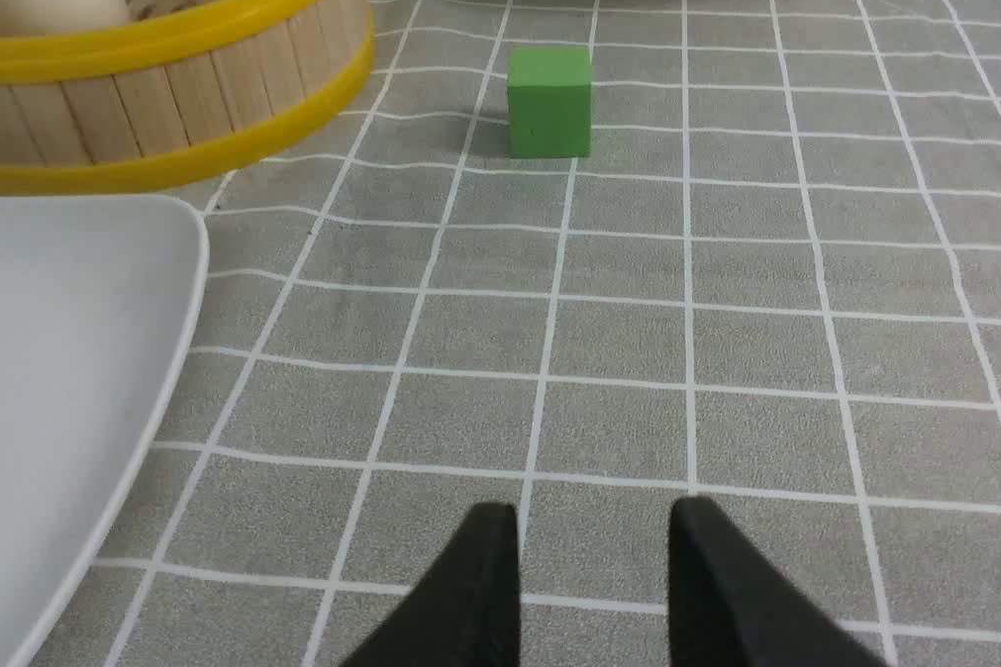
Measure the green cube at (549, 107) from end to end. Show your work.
Real size ≈ 4.6 cm
Opposite edges: (549, 46), (549, 158)
Apparent size = 158 − 46 = 112 px
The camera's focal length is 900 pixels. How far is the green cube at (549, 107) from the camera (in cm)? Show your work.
Distance = focal length × real size / apparent size = 900 × 4.6 / 112 = 37.0 cm
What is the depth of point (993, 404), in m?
0.274
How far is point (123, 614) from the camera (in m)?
0.227
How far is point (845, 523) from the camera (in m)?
0.244
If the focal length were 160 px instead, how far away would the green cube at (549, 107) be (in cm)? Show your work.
Distance = focal length × real size / apparent size = 160 × 4.6 / 112 = 6.6 cm
